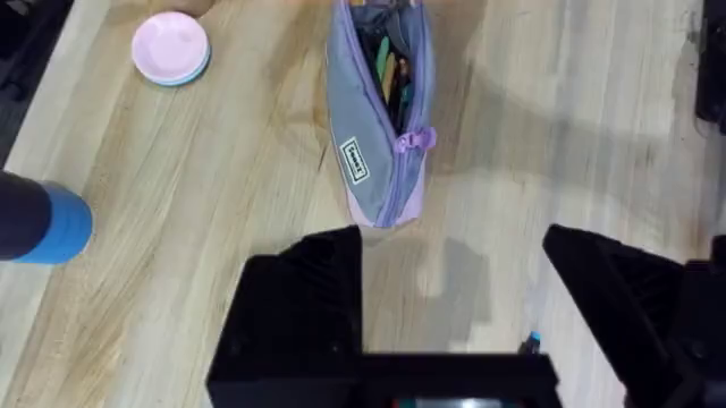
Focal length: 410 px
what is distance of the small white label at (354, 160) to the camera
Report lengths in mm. 363
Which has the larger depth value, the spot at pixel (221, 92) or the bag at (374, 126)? spot at pixel (221, 92)
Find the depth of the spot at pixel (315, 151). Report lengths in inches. 17
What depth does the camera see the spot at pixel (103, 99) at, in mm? 442
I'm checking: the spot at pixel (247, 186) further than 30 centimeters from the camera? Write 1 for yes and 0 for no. 1
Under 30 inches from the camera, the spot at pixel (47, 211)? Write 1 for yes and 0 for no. 1
